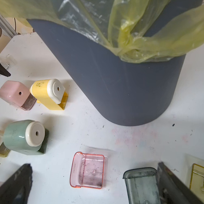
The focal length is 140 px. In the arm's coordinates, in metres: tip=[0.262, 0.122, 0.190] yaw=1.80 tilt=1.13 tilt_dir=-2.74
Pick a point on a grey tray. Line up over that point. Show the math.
Grey tray: at (140, 192)
Going straight down, the gripper lands at: (130, 192)
Gap right in the picture ~ 0.017 m
Gap up in the picture ~ 0.001 m
Picture right, in the arm's axes = (cos(yaw), sin(yaw)) = (cos(1.80), sin(1.80)) = (-0.227, 0.974)
Picture up, in the arm's axes = (-sin(yaw), cos(yaw)) = (-0.974, -0.227)
Move = gap right * picture right + gap up * picture up = 0.017 * (-0.227, 0.974) + 0.001 * (-0.974, -0.227) = (-0.005, 0.016) m
Goal = tip + move = (0.262, 0.122) + (-0.005, 0.016) = (0.257, 0.138) m
Distance to move = sqrt((-0.005)**2 + 0.016**2) = 0.017 m
Lined up before the move (within 0.02 m)? 0.017 < 0.02, so yes
